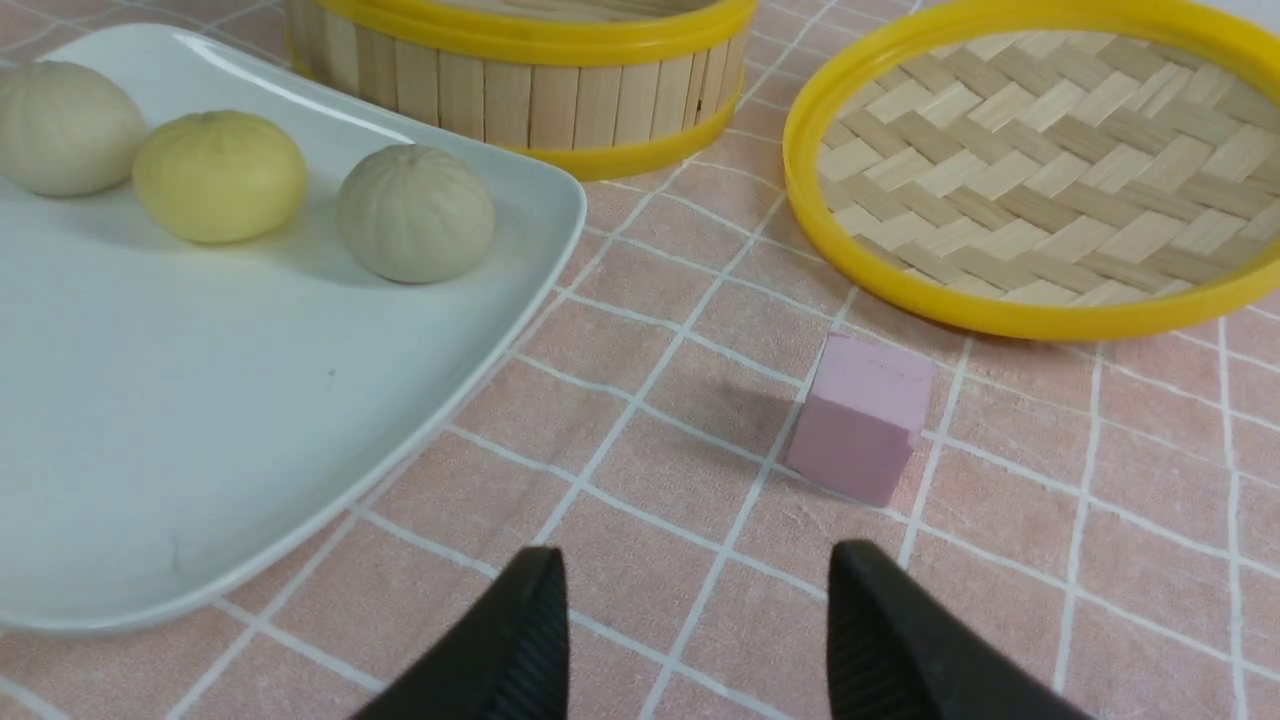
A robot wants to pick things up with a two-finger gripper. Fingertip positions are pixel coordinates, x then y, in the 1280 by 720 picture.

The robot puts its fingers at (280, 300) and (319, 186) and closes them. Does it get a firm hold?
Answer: No

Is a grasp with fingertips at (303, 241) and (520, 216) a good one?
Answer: Yes

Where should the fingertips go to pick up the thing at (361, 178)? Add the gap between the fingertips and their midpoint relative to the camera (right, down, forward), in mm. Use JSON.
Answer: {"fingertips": [[312, 252], [520, 234]], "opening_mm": 72, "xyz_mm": [-85, -48, 324]}

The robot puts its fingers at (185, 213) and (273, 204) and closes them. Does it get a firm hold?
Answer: No

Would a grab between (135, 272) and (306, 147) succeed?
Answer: Yes

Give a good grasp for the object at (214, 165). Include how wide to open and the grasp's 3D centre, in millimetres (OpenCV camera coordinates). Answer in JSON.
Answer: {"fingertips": [[88, 227], [356, 183]], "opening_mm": 89, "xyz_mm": [-154, -62, 326]}

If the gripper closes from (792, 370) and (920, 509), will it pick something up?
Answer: Yes

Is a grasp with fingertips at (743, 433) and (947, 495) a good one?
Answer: Yes

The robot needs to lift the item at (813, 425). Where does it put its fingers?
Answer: [[766, 407], [937, 465]]

